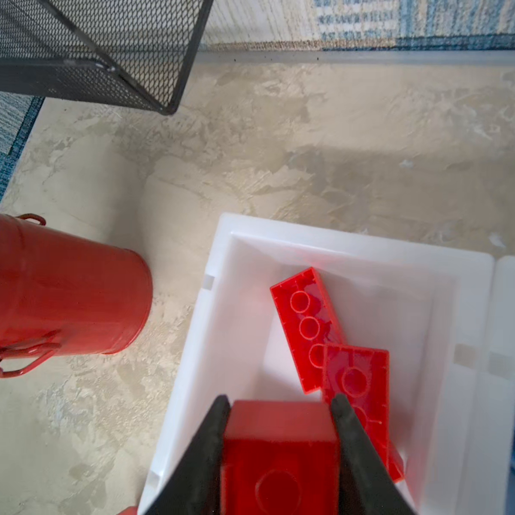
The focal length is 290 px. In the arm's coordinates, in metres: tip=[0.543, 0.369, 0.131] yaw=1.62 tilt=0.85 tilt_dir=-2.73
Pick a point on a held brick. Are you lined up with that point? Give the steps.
Held brick: pixel (279, 445)
Spot straight below the gripper: (275, 419)
Gap right in the picture ≈ 0.011 m
Gap up in the picture ≈ -0.001 m
Picture right, in the arm's axes = (cos(yaw), sin(yaw)) = (cos(1.62), sin(1.62)) = (-0.049, 0.999)
Picture up, in the arm's axes = (-sin(yaw), cos(yaw)) = (-0.999, -0.049)
Move = gap right · picture right + gap up · picture up = 0.011 · (-0.049, 0.999) + (-0.001) · (-0.999, -0.049) = (0.000, 0.011) m
New position = tip + move = (0.543, 0.369) + (0.000, 0.011) = (0.543, 0.380) m
Length of the move = √(0.000² + 0.011²) = 0.011 m
Lined up (within 0.02 m)? 0.011 < 0.02, so yes
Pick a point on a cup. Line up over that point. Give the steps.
Cup: pixel (58, 286)
Spot straight below the gripper: (275, 419)
Gap right in the picture ≈ -0.163 m
Gap up in the picture ≈ 0.059 m
Picture right, in the arm's axes = (cos(yaw), sin(yaw)) = (cos(1.62), sin(1.62)) = (-0.049, 0.999)
Picture up, in the arm's axes = (-sin(yaw), cos(yaw)) = (-0.999, -0.049)
Move = gap right · picture right + gap up · picture up = -0.163 · (-0.049, 0.999) + 0.059 · (-0.999, -0.049) = (-0.051, -0.166) m
New position = tip + move = (0.543, 0.369) + (-0.051, -0.166) = (0.492, 0.203) m
Length of the move = √((-0.051)² + (-0.166)²) = 0.174 m
Lined up before the move (within 0.02 m)? 0.174 ≥ 0.02, so no
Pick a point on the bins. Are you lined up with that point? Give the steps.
Bins: pixel (339, 243)
Spot straight below the gripper: (275, 419)
Gap right in the picture ≈ 0.022 m
Gap up in the picture ≈ 0.061 m
Picture right, in the arm's axes = (cos(yaw), sin(yaw)) = (cos(1.62), sin(1.62)) = (-0.049, 0.999)
Picture up, in the arm's axes = (-sin(yaw), cos(yaw)) = (-0.999, -0.049)
Move = gap right · picture right + gap up · picture up = 0.022 · (-0.049, 0.999) + 0.061 · (-0.999, -0.049) = (-0.062, 0.019) m
New position = tip + move = (0.543, 0.369) + (-0.062, 0.019) = (0.481, 0.388) m
Length of the move = √((-0.062)² + 0.019²) = 0.065 m
Lined up (within 0.02 m)? 0.065 ≥ 0.02, so no
